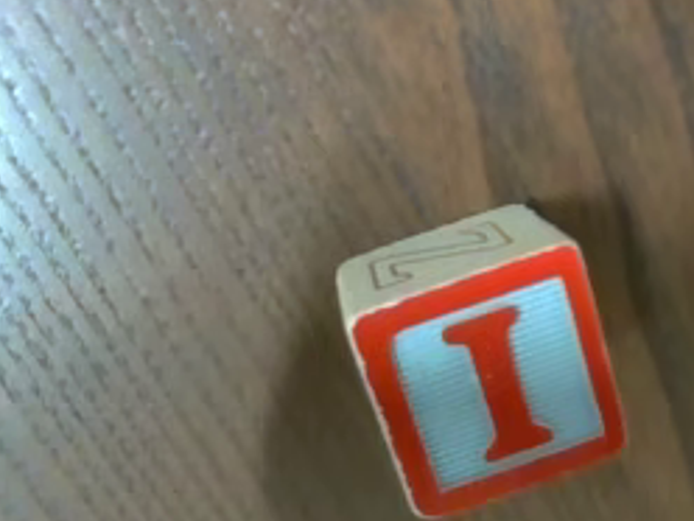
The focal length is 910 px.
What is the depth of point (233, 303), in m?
0.138
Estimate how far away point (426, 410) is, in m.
0.114
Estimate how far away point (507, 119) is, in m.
0.135
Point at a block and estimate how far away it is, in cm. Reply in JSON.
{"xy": [471, 312], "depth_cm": 11.2}
